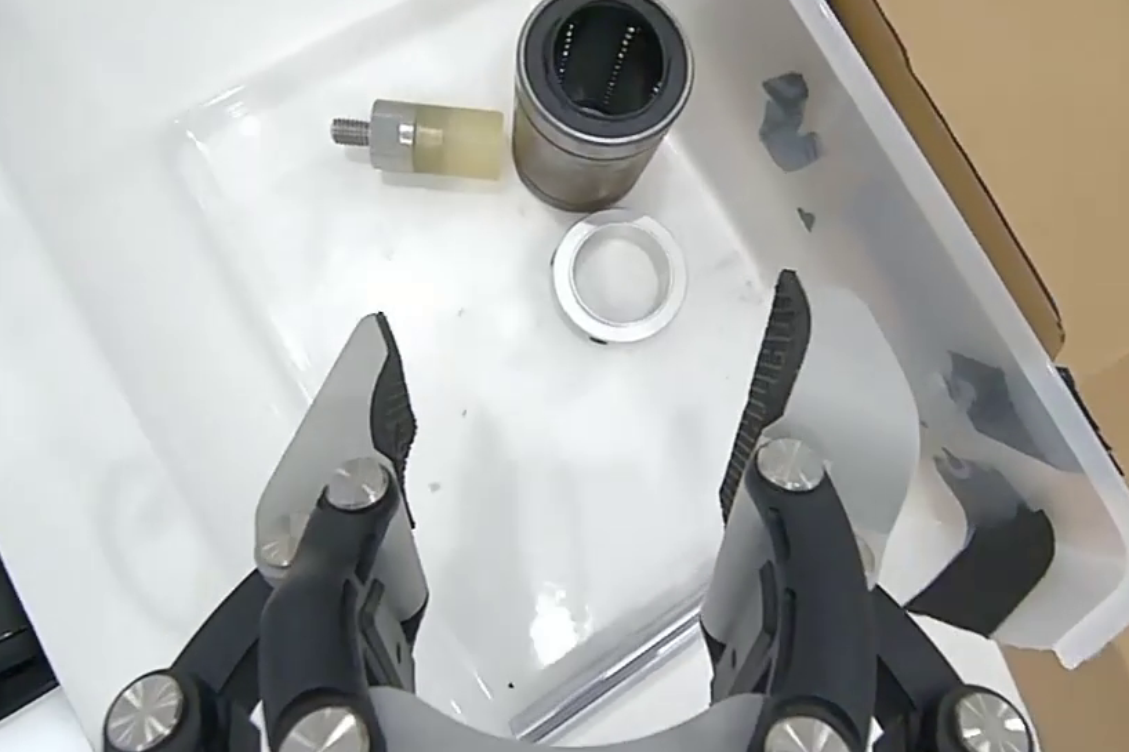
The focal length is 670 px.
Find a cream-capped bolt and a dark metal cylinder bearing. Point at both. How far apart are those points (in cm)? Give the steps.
Cream-capped bolt: at (432, 141), depth ≈ 23.7 cm
Dark metal cylinder bearing: at (603, 97), depth ≈ 21.5 cm
Offset across the image ≈ 6.1 cm
Depth offset = 23.7 - 21.5 = 2.2 cm
Total distance = sqrt(offset across the image^2 + depth offset^2) = sqrt(6.1^2 + 2.2^2) = 6.5 cm
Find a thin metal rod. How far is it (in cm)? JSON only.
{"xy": [612, 667], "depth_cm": 24.0}
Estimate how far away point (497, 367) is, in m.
0.250
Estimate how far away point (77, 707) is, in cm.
22.2
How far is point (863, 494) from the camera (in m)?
0.086
